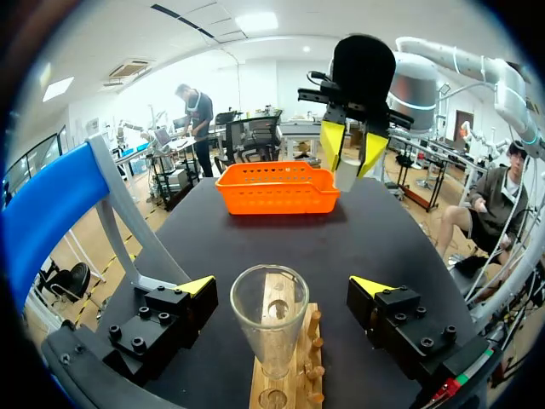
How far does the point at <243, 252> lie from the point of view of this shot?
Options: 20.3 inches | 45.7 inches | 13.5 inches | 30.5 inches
13.5 inches
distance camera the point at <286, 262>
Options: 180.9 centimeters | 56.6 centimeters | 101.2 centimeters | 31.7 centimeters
31.7 centimeters
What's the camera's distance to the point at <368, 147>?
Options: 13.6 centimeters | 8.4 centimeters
13.6 centimeters
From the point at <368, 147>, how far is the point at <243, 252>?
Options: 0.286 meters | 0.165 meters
0.286 meters
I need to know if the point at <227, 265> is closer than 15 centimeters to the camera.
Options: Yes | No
No
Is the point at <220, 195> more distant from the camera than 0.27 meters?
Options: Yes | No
Yes
